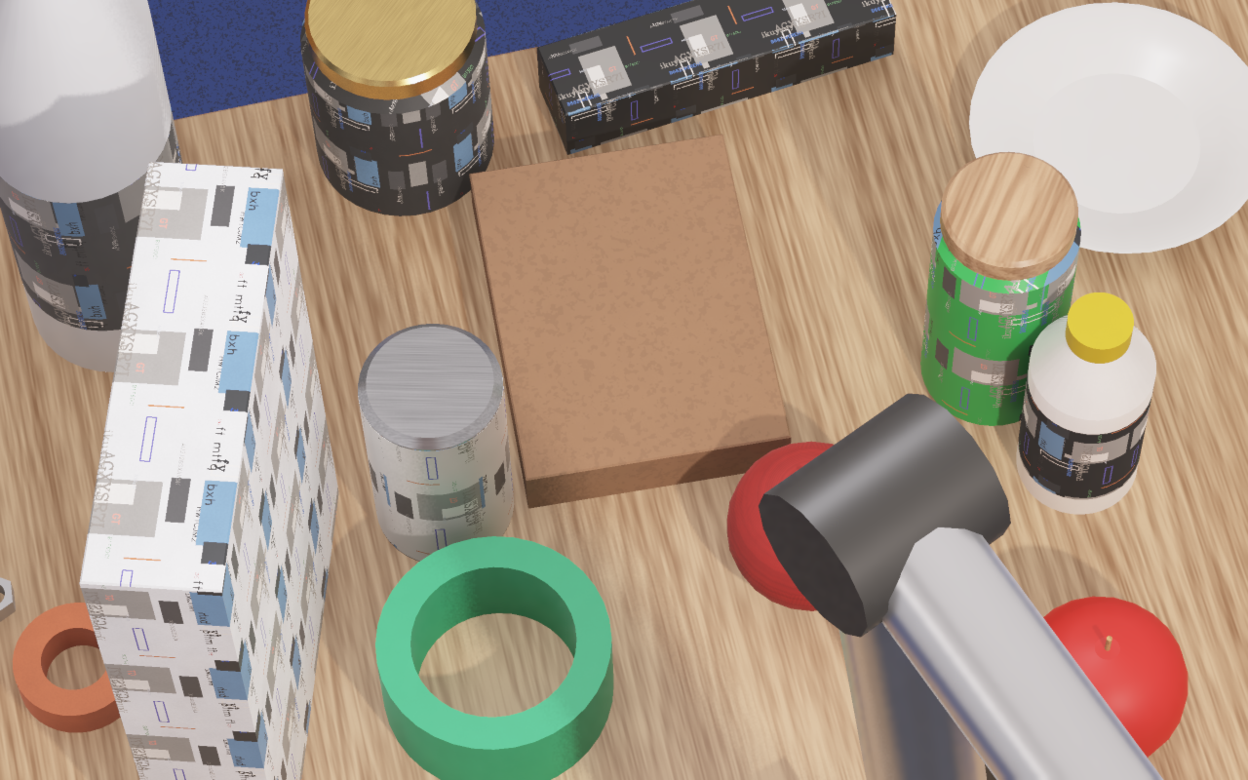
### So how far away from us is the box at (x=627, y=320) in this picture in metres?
1.9 m

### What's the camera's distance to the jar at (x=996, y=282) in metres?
1.8 m

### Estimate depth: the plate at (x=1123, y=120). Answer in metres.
2.0 m

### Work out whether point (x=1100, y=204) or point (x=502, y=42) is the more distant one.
point (x=502, y=42)

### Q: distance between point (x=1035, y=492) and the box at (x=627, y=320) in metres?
0.2 m

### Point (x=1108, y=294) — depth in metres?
1.8 m

